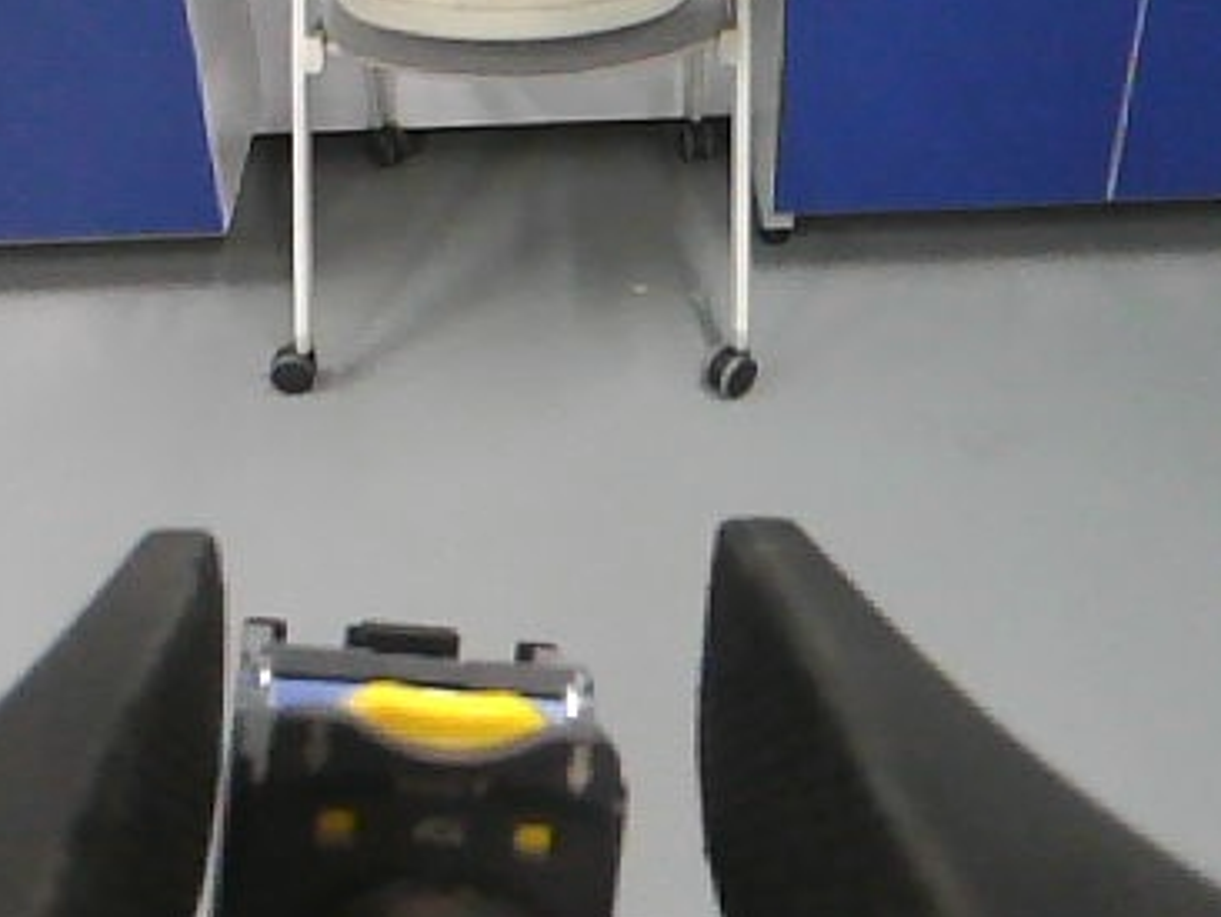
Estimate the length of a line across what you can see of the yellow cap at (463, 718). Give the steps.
Real size ≈ 1.3 cm
Edges: (351, 709), (544, 726)
Size in the image = √((544 - 351)² + (726 - 709)²) = 194 px
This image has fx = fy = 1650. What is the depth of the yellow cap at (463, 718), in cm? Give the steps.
Depth = focal length × real size / size in the image = 1650 × 1.3 / 194 = 11.1 cm
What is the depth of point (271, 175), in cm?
227.4
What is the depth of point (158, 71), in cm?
188.8
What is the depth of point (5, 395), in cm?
188.3
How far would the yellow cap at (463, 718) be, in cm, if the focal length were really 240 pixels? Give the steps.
Depth = focal length × real size / size in the image = 240 × 1.3 / 194 = 1.6 cm
